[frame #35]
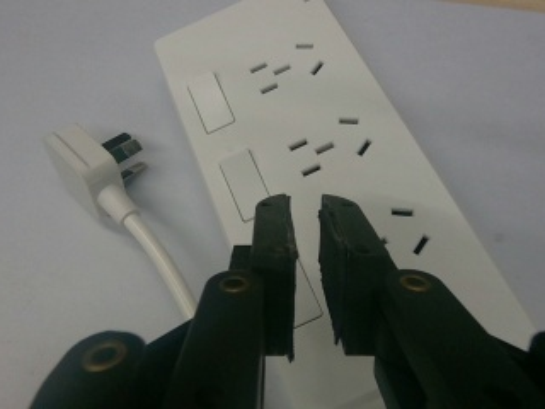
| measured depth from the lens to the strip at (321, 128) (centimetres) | 15.4 |
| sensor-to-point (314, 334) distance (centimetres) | 12.5 |
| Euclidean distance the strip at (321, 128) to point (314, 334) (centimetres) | 8.1 |
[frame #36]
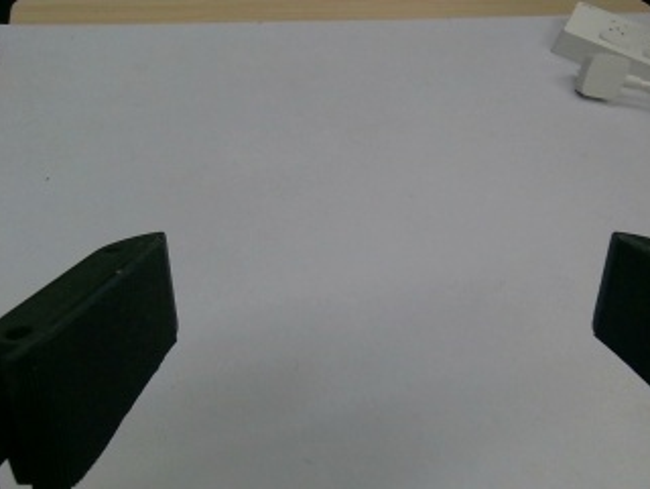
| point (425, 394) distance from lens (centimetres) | 20.6 |
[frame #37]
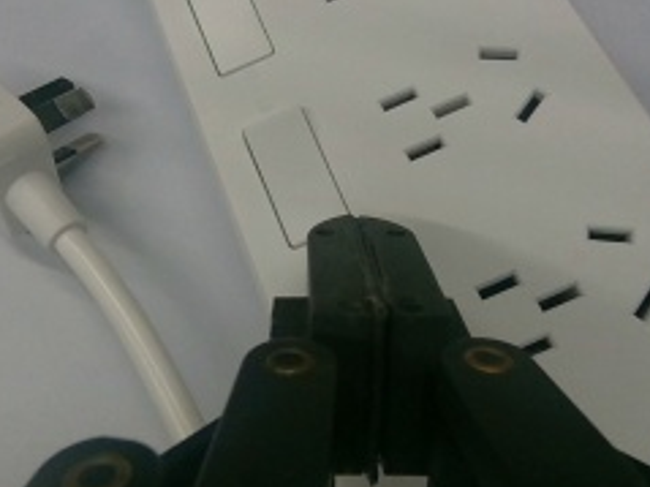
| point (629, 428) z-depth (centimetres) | 9.2 |
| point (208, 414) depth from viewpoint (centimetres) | 13.5 |
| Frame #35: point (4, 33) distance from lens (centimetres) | 23.6 |
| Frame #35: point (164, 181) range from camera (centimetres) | 18.6 |
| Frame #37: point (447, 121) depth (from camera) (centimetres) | 12.2 |
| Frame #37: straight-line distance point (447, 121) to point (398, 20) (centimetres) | 2.7 |
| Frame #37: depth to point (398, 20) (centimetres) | 13.1 |
